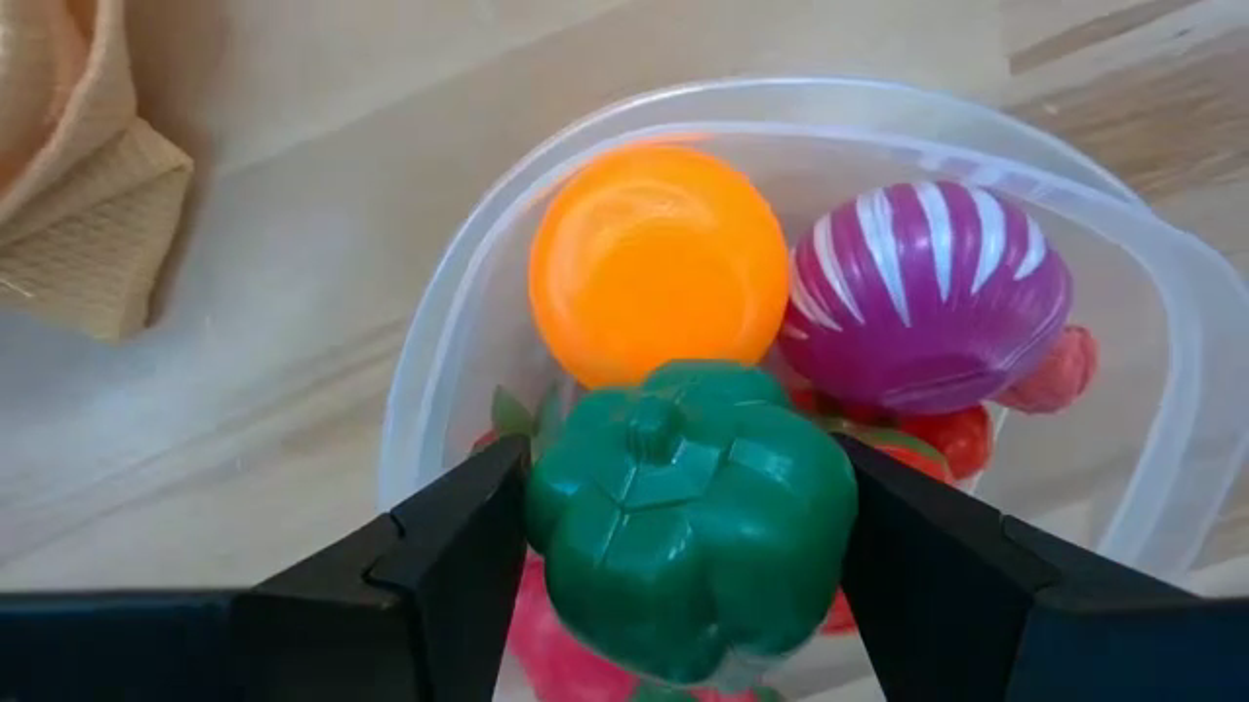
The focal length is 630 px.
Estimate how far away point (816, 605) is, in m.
0.08
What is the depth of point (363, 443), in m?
0.17
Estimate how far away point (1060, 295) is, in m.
0.11
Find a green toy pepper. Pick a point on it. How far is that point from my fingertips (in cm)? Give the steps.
Where the fingertips would meet: pixel (688, 467), depth ≈ 11.0 cm
Green toy pepper: pixel (691, 500), depth ≈ 7.9 cm
Forward = object depth - fingertip depth = 7.9 - 11.0 = -3.1 cm
Right of the fingertips ≈ -0.2 cm
Down from the fingertips ≈ -0.1 cm
Total distance = sqrt(forward^2 + right^2 + down^2) = sqrt((-3.1)^2 + (-0.2)^2 + (-0.1)^2) = 3.1 cm
